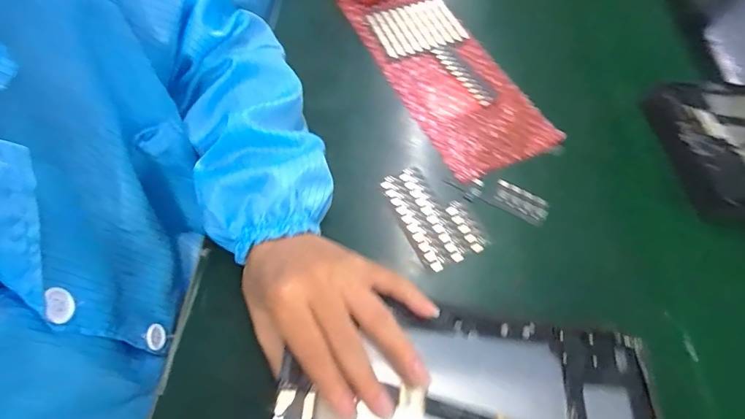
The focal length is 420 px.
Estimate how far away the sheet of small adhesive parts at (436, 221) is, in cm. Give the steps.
Edges: (407, 167), (459, 262)
Real size ≈ 9.6 cm
Apparent size = √((459 − 407)² + (262 − 167)²) = 108 px
Depth = focal length × real size ÷ apparent size = 420 × 9.6 ÷ 108 = 37.3 cm
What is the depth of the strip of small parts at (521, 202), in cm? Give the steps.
Edges: (494, 190), (547, 216)
Real size ≈ 5.4 cm
Apparent size = √((547 − 494)² + (216 − 190)²) = 59 px
Depth = focal length × real size ÷ apparent size = 420 × 5.4 ÷ 59 = 38.4 cm
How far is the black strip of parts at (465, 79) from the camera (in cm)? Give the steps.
Edges: (438, 47), (493, 102)
Real size ≈ 8.6 cm
Apparent size = √((493 − 438)² + (102 − 47)²) = 78 px
Depth = focal length × real size ÷ apparent size = 420 × 8.6 ÷ 78 = 46.3 cm
